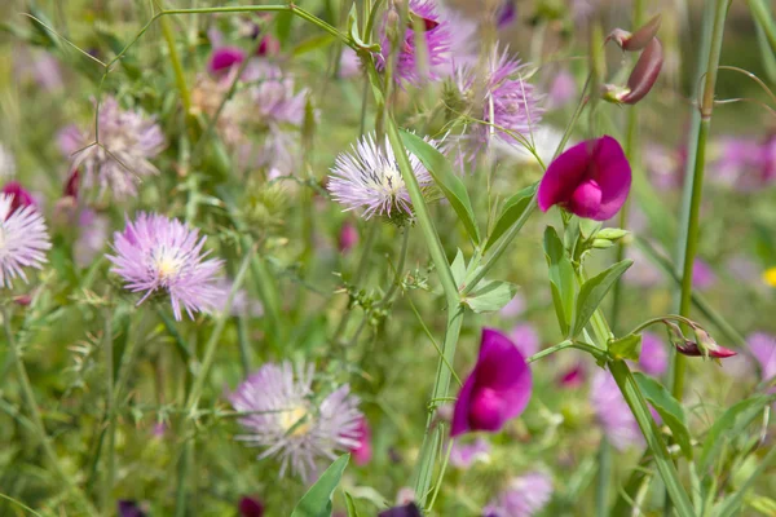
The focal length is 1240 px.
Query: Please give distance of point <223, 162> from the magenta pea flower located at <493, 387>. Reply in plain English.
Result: roughly 22.0 centimetres
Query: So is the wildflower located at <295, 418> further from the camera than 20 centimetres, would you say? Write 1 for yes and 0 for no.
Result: 1
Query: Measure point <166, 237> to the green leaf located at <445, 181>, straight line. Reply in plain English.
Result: Roughly 10.5 centimetres in a straight line.
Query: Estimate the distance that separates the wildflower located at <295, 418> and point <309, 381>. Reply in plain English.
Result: I get 1.4 centimetres.
